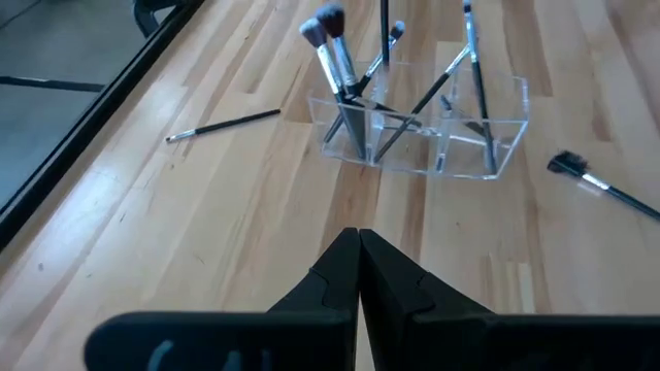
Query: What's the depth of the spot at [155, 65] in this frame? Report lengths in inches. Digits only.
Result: 19.5
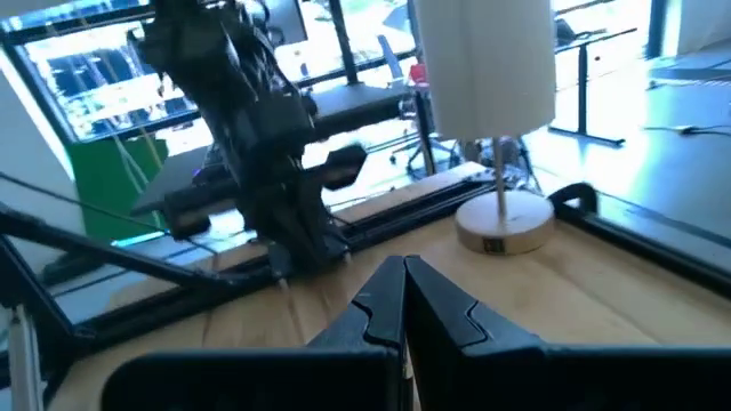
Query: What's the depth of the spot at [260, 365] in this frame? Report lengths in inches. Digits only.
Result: 1.3
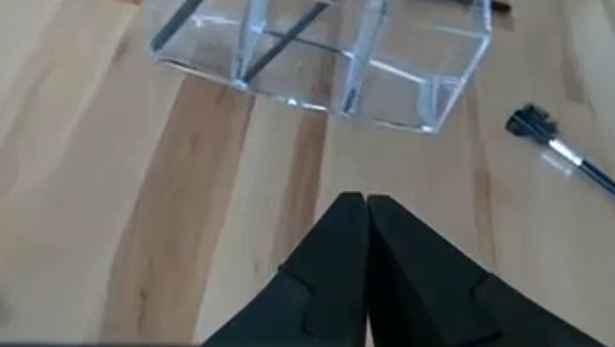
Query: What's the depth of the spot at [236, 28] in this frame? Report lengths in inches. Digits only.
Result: 15.2
